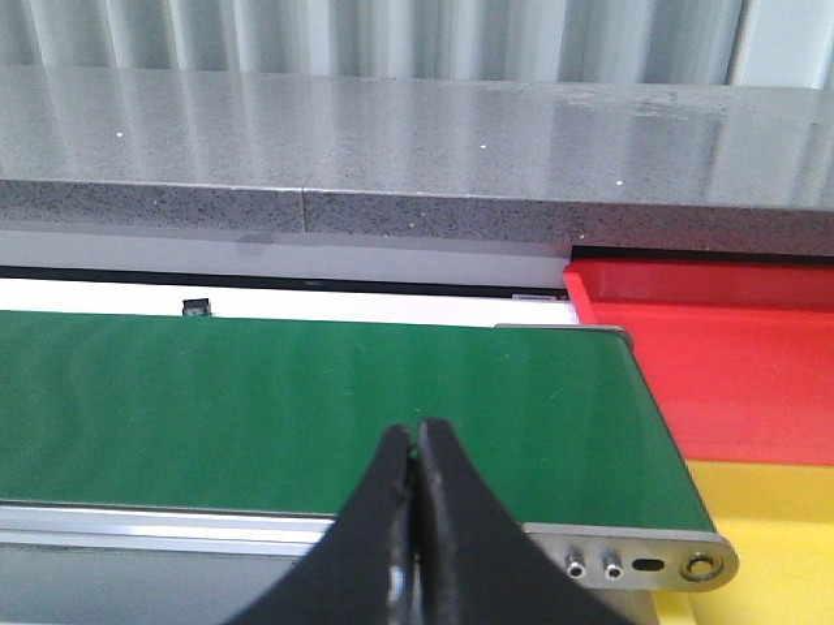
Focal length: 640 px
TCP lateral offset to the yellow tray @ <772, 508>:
right by 0.18 m
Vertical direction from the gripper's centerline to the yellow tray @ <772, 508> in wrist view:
down
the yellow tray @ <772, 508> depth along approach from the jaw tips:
0.18 m
